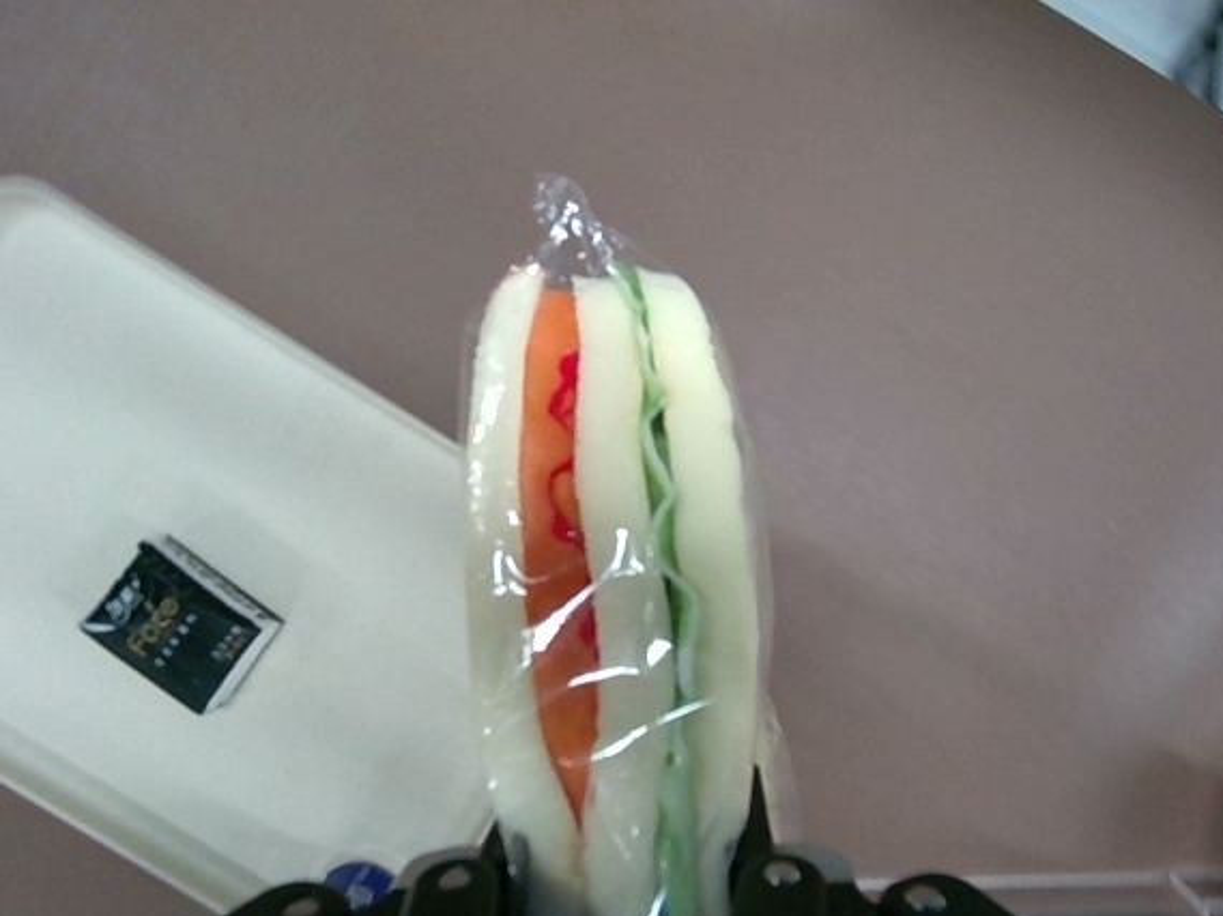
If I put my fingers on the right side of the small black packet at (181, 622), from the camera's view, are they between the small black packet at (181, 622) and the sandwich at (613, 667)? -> yes
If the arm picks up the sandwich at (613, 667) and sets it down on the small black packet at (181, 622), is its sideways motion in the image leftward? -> yes
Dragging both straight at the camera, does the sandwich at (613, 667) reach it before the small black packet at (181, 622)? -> yes
